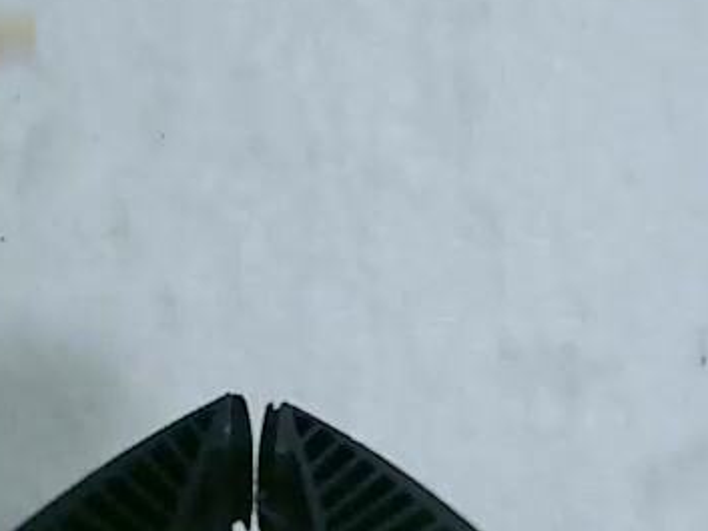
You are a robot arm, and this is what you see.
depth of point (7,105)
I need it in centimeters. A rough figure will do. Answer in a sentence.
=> The camera sees point (7,105) at a depth of 16 centimeters.
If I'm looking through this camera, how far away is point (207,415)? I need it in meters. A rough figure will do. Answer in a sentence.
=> Point (207,415) has a depth from the camera of 0.13 meters.
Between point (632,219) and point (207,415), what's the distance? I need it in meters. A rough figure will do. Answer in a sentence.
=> In the real scene, point (632,219) and point (207,415) are separated by 0.11 meters, point to point.
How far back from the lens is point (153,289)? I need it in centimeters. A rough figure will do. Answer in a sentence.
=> Point (153,289) lies at roughly 16 centimeters from the camera.
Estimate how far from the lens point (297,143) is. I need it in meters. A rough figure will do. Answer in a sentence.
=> Relative to the camera, point (297,143) sits at a depth of 0.18 meters.
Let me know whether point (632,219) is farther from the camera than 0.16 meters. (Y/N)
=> Y
